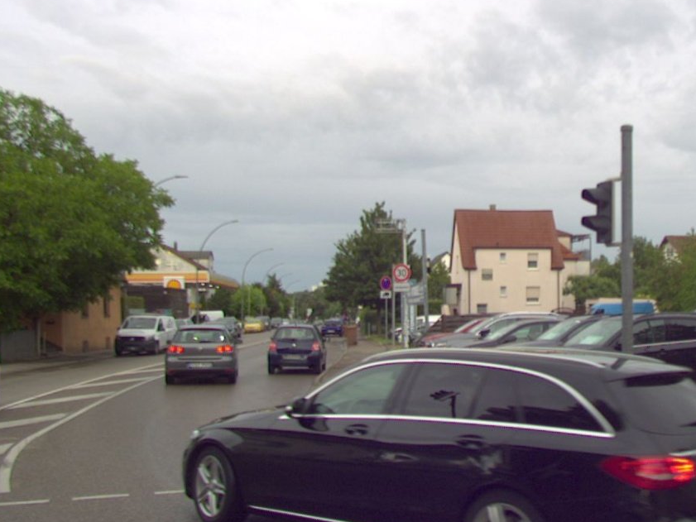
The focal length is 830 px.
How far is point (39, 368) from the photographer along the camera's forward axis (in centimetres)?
3032

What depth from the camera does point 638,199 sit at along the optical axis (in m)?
7.78

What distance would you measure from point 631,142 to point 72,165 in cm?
3469

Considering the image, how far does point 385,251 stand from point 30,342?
85.9 feet

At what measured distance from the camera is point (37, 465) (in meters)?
9.95

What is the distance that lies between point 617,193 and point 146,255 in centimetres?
3174

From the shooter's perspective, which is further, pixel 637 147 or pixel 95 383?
pixel 95 383

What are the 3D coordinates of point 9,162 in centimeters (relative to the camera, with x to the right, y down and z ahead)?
(-1274, -356, 3409)

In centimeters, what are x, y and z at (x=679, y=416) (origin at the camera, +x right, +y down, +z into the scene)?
(176, 80, 417)

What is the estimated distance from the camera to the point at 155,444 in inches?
458

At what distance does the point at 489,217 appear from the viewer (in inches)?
2872

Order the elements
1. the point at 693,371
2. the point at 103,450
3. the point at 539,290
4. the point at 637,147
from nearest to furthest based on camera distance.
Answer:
the point at 693,371
the point at 637,147
the point at 103,450
the point at 539,290

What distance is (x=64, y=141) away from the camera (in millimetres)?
35273

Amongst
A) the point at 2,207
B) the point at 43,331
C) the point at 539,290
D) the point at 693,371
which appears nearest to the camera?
the point at 693,371

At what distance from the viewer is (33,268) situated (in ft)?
105

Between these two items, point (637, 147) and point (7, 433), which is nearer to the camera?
point (637, 147)

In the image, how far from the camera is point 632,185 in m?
7.71

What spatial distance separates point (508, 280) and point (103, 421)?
57929 millimetres

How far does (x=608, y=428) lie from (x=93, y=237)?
29.7m

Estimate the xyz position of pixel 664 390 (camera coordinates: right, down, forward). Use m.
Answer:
(1.79, 0.70, 4.44)

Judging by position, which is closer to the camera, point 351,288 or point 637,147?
point 637,147

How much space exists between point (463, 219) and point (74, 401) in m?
57.7

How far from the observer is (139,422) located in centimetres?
1395
